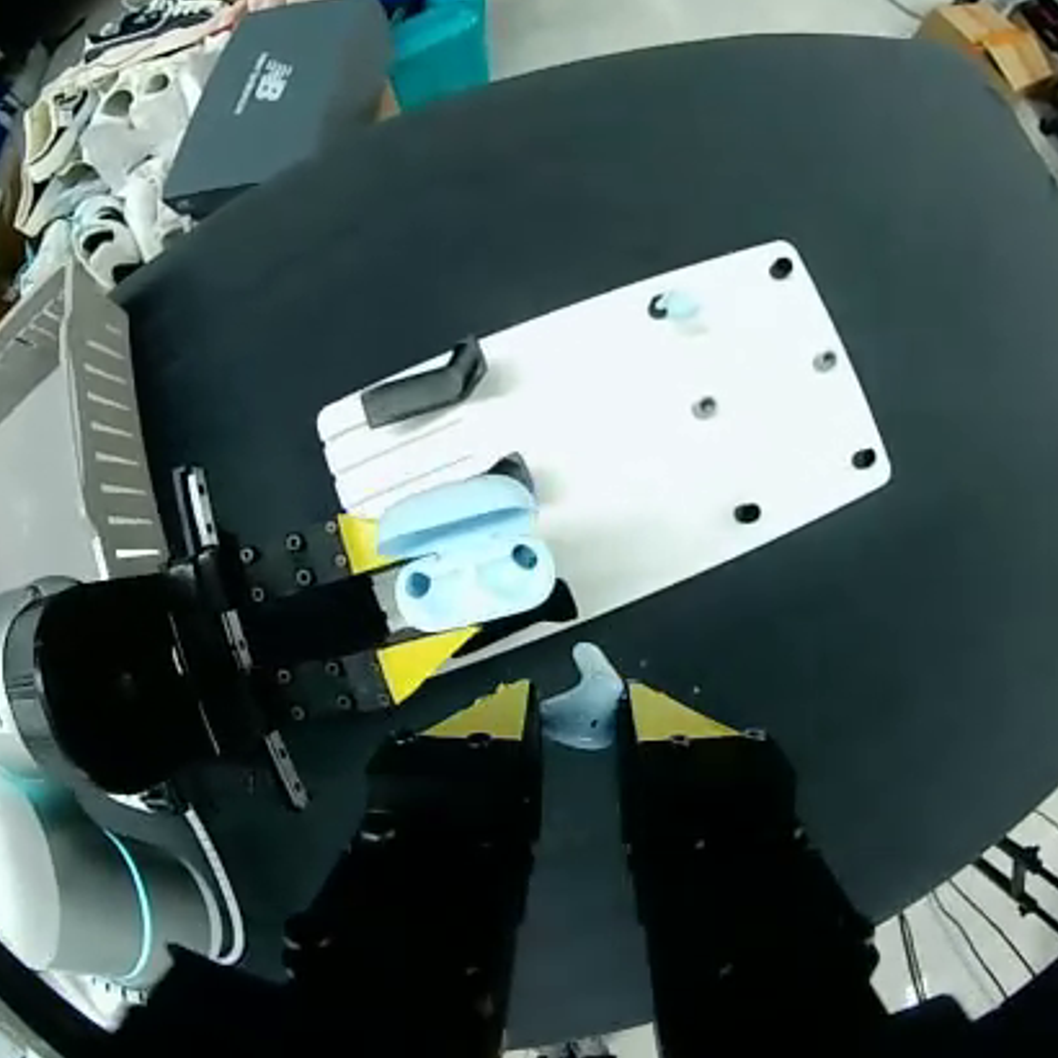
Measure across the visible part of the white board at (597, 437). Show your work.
Actual span ≈ 15.8 cm
Edges: (549, 316), (658, 589)
Span in pixels = √((658 - 549)² + (589 - 316)²) = 294 px
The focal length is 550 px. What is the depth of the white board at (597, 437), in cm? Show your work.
Depth = focal length · actual span / span in pixels = 550 · 15.8 / 294 = 29.6 cm
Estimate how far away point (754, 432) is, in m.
0.285
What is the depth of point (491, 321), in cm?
29.3
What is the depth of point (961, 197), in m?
0.310
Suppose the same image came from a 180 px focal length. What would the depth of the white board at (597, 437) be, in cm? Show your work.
Depth = focal length · actual span / span in pixels = 180 · 15.8 / 294 = 9.7 cm
